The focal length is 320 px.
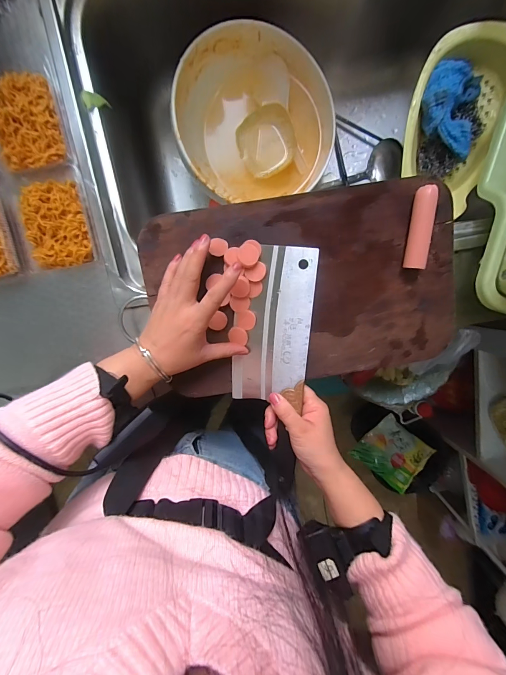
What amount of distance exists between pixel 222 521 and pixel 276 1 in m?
0.67

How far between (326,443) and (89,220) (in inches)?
14.92

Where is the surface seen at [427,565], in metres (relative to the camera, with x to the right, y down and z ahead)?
(0.170, 0.222, 0.310)

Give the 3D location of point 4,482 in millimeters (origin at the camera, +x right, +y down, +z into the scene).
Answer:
(-188, 110, 241)

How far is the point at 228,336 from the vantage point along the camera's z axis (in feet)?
1.23

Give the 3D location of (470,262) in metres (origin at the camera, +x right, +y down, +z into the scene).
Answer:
(0.274, -0.095, 0.401)

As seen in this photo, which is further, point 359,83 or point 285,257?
point 359,83

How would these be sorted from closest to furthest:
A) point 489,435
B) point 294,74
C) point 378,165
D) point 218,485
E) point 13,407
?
point 13,407 → point 218,485 → point 294,74 → point 378,165 → point 489,435

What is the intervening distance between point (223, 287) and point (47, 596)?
0.828 ft

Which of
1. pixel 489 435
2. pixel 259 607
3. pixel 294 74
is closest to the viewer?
pixel 259 607

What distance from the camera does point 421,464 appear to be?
0.99 m

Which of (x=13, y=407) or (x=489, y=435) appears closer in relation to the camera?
(x=13, y=407)

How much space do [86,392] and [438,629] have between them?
375 millimetres

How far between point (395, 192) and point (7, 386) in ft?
1.77

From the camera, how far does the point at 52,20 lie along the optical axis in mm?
350

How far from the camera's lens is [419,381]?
1.690ft

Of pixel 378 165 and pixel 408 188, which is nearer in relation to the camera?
pixel 408 188

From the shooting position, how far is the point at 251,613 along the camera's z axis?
184 millimetres

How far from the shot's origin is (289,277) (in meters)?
0.36

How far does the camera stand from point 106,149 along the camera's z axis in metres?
0.38

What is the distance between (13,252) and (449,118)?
1.871 ft

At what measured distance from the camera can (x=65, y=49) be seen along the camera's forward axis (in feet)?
1.16

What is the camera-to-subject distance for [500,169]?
386 millimetres
